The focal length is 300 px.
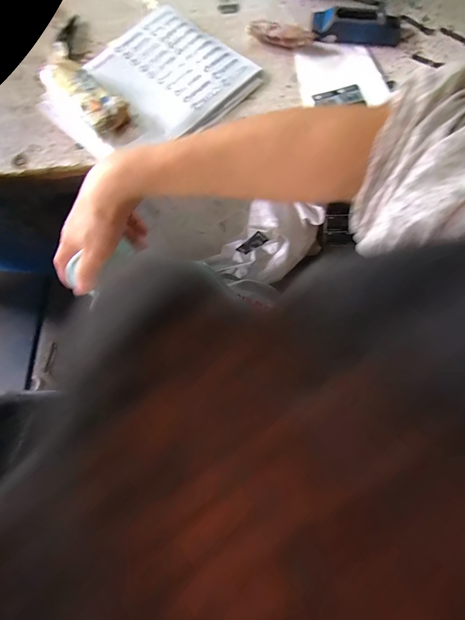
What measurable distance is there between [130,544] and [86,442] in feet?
0.694

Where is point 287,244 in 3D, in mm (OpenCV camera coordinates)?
(103, -123, 565)

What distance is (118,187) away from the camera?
226 mm

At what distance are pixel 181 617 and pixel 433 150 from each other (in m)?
0.755

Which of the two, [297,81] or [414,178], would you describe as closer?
[414,178]

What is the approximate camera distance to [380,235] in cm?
19.1

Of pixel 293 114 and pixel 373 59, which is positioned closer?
pixel 293 114

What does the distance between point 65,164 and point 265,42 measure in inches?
13.75

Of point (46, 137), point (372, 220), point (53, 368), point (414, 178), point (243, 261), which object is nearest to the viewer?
point (414, 178)

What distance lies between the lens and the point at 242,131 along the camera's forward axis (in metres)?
0.207

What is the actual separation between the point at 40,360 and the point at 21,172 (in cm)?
76.3

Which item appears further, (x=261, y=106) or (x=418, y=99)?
(x=261, y=106)

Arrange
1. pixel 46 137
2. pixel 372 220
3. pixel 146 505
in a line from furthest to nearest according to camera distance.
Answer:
pixel 146 505, pixel 46 137, pixel 372 220

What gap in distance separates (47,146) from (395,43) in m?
0.536

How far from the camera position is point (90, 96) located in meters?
0.399

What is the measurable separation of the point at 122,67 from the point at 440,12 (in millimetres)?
496

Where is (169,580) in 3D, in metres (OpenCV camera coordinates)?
(-0.118, 0.507, 0.567)

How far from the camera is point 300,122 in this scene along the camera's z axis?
0.204m

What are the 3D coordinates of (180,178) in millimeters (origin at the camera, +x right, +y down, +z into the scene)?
(-38, -96, 222)

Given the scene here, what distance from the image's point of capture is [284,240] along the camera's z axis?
0.559 metres

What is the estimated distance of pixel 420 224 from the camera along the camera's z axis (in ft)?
0.538

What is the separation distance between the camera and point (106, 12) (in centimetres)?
50.6

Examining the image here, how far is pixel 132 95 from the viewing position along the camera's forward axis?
1.395 ft
